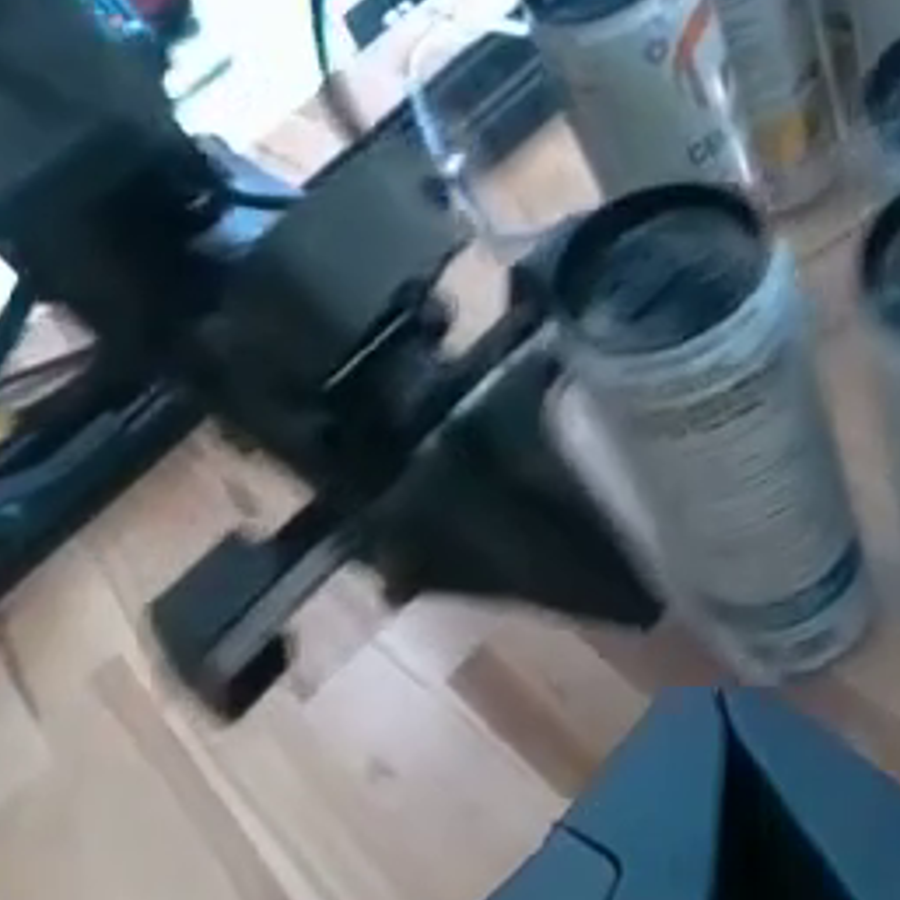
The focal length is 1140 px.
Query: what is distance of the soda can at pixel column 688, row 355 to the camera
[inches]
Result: 10.0 in, roughly.
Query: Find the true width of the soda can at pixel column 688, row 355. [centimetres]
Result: That'd be about 5.1 cm.
